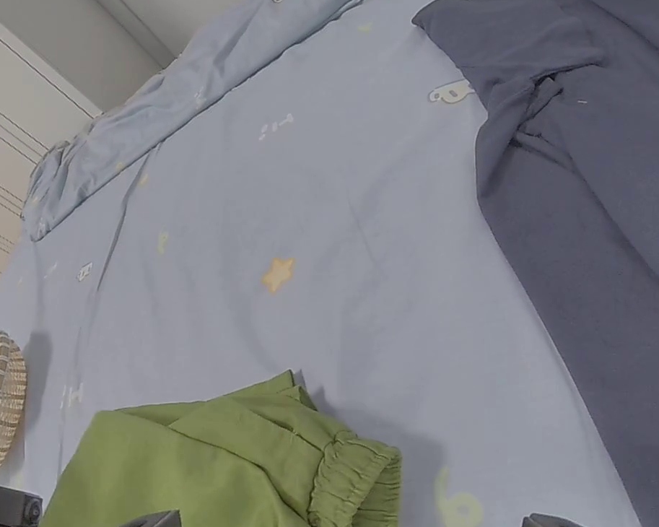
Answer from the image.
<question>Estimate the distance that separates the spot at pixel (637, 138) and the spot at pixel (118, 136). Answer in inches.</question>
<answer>35.7 in</answer>
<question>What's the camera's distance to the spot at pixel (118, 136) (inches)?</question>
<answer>30.7 in</answer>
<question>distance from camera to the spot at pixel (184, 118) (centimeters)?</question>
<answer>67.7 cm</answer>
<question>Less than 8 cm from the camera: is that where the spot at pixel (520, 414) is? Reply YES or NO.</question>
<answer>NO</answer>
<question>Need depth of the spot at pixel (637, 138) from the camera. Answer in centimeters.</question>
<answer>21.0 cm</answer>
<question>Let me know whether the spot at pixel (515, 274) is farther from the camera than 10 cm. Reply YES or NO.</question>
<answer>YES</answer>
